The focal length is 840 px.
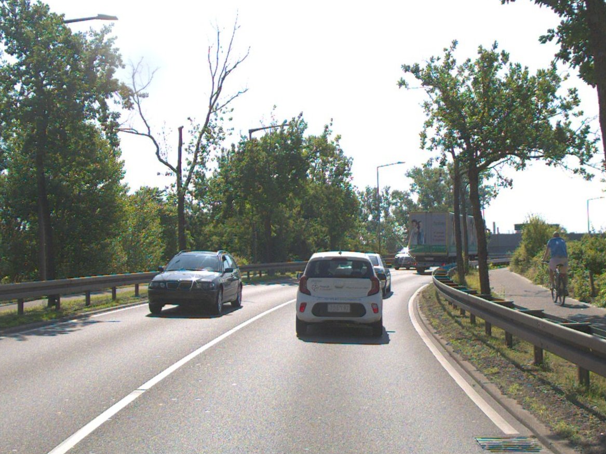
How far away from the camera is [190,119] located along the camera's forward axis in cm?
3227

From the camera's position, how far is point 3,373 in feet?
32.7

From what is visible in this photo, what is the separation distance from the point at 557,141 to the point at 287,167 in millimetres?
26927

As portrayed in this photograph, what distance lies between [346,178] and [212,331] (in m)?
52.9

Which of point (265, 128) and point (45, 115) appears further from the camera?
point (265, 128)

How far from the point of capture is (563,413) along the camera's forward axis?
727 cm

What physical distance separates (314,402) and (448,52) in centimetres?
1376

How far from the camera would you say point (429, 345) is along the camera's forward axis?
44.4 ft

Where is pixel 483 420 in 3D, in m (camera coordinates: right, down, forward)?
(1.61, 1.65, 7.47)

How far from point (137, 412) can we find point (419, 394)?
117 inches

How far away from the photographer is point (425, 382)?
31.8 feet

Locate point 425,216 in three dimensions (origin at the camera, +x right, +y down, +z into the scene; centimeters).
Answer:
(762, -61, 5227)

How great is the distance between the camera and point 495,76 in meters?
19.8

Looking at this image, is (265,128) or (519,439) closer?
(519,439)

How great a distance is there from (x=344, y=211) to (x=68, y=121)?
147 feet

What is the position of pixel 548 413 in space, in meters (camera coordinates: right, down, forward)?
(2.17, 1.57, 7.38)

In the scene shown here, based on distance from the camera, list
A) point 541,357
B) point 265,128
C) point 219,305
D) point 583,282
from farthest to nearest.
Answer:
1. point 265,128
2. point 583,282
3. point 219,305
4. point 541,357

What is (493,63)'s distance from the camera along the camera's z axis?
18.2m

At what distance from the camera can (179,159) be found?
33312mm

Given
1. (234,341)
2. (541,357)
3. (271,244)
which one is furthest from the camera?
(271,244)

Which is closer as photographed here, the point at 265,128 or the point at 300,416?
the point at 300,416

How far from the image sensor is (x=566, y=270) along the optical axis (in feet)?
70.0

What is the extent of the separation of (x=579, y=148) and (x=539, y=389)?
1304cm
